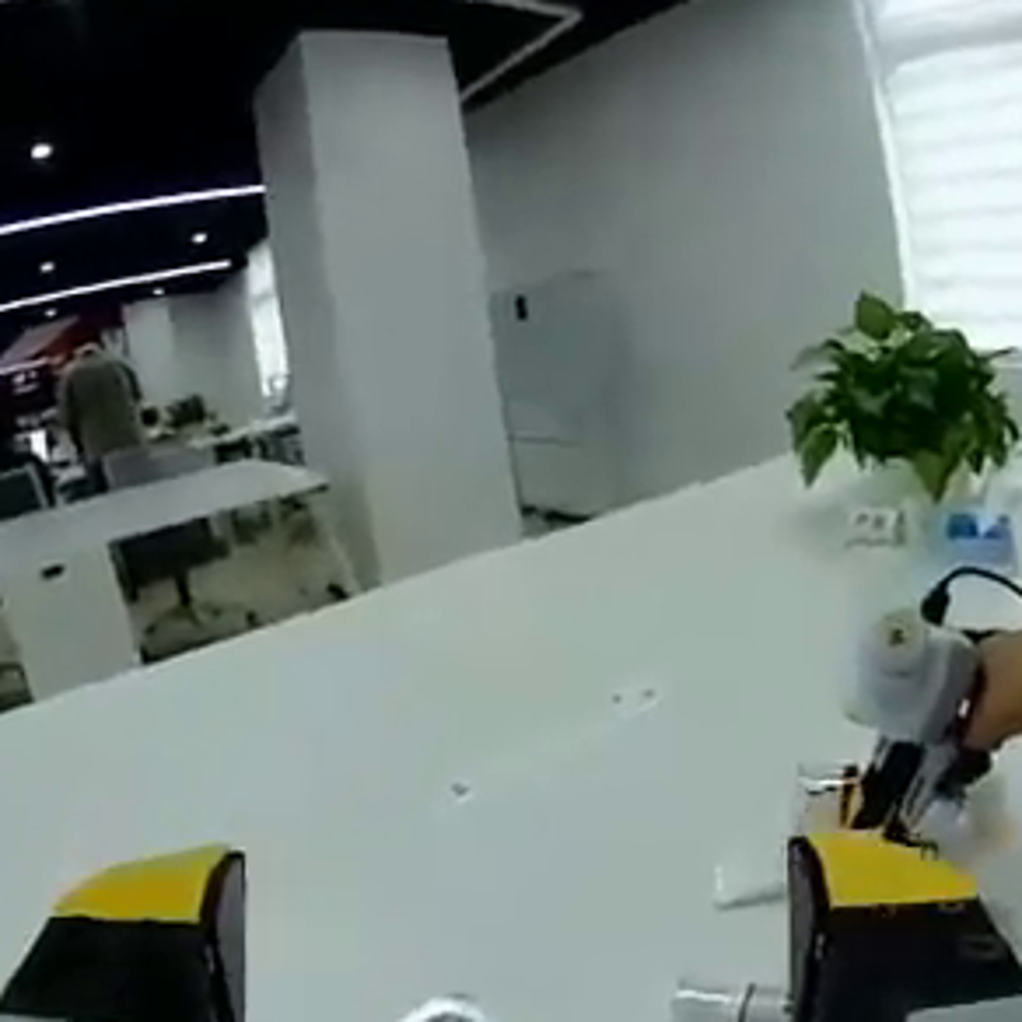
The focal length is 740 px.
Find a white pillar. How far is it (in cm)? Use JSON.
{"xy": [358, 117], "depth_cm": 254.5}
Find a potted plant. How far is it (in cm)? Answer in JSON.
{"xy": [904, 390], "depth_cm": 93.5}
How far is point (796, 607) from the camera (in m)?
0.87
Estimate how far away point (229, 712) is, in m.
0.81
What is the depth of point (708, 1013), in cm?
33.0
